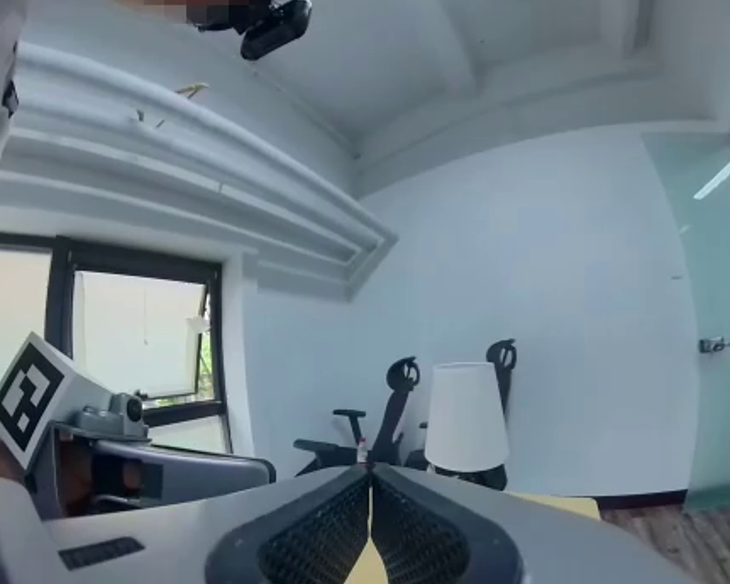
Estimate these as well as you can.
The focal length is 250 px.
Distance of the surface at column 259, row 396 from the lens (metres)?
Approximately 1.297 metres.
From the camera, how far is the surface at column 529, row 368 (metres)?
Approximately 1.319 metres.
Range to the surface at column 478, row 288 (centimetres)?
Approximately 159.0 centimetres.
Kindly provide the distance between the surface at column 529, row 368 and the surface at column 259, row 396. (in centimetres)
Approximately 158.4 centimetres.
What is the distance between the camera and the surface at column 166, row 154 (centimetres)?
Approximately 90.6 centimetres.
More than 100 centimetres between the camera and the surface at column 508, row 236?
Yes.
